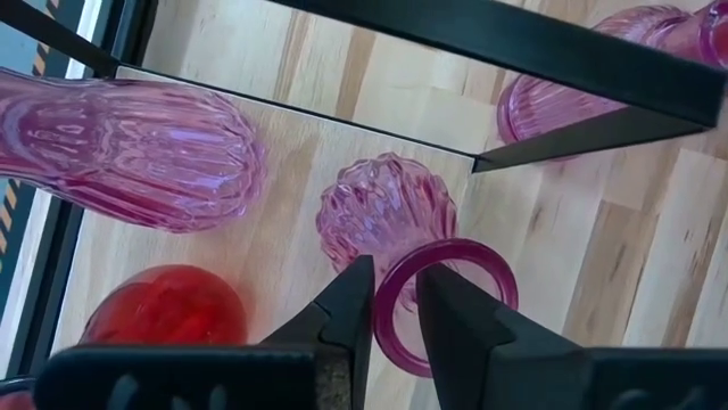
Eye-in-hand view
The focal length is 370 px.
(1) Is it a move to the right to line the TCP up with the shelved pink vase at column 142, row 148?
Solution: no
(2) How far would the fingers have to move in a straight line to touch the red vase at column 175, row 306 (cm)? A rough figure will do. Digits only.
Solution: 10
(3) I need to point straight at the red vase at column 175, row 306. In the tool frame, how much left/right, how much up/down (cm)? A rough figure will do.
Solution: 9 to the left / 4 down
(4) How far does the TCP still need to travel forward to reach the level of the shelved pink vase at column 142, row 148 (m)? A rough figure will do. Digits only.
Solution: 0.02
